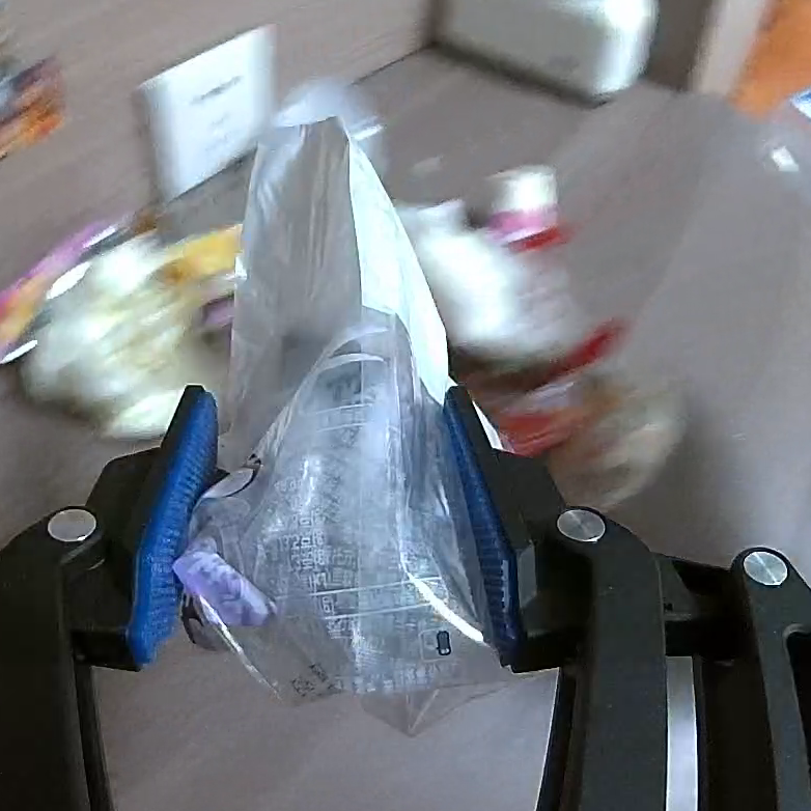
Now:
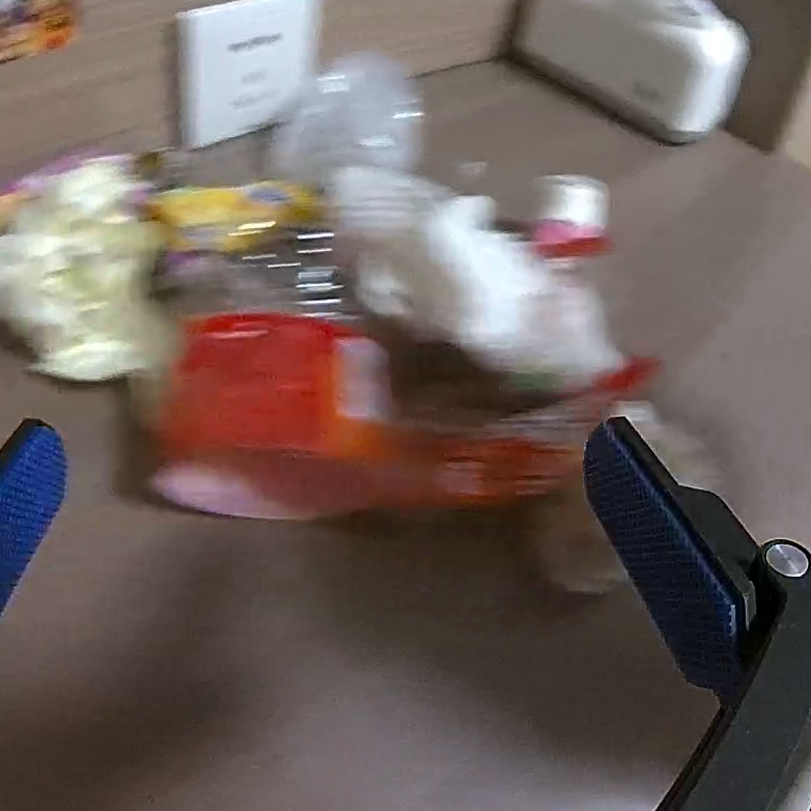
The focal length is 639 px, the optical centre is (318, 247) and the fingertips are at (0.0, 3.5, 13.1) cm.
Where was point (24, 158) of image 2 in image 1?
[28, 241]
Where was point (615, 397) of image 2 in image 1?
[593, 363]
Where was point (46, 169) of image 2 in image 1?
[52, 246]
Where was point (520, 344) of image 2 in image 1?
[509, 334]
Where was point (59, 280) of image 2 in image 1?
[122, 354]
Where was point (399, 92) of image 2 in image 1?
[357, 113]
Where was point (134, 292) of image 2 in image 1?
[184, 347]
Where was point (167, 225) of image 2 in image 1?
[190, 280]
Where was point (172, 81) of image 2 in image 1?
[147, 141]
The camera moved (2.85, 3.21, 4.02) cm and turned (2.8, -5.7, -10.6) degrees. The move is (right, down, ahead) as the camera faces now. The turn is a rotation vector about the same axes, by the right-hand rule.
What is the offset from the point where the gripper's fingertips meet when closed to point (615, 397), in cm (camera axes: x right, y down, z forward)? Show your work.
In image 1: (593, 363)
Lens distortion: large, but it has little effect on this depth
With the camera's turn undone = (593, 363) rotated by (-2.8, 5.7, 10.6) degrees = (644, 460)
Parallax in y = 460 − 397 = 63 px
Pixels from centre = 460 − 247 = 213 px
Depth = (focal length × move down − pixels from centre × move ahead) ÷ parallax = (639 × 3.21 − 213 × 4.02) ÷ 63 = (2051.19 − 856.26) ÷ 63 = 1194.93 ÷ 63 = 19.0 cm
Right of the camera ≈ 9.8 cm
Down from the camera ≈ 4.9 cm
Offset = (right, down, depth) − fingertips = (9.8, 4.9, 19.0) − (0.0, 3.5, 13.1) = (9.8, 1.4, 5.9) cm
Would closing now pinch that exact spot? no
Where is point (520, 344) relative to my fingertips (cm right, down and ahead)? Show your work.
In image 1: (509, 334)
Lens distortion: small
With the camera's turn undone = (509, 334) rotated by (-2.8, 5.7, 10.6) degrees = (559, 411)
Parallax in y = 411 − 344 = 67 px
Pixels from centre = 411 − 247 = 164 px
Depth = (focal length × move down − pixels from centre × move ahead) ÷ parallax = (639 × 3.21 − 164 × 4.02) ÷ 67 = (2051.19 − 659.28) ÷ 67 = 1391.91 ÷ 67 = 20.8 cm
Right of the camera ≈ 6.8 cm
Down from the camera ≈ 3.3 cm
Offset = (right, down, depth) − fingertips = (6.8, 3.3, 20.8) − (0.0, 3.5, 13.1) = (6.8, -0.2, 7.7) cm
Would closing now pinch that exact spot? no
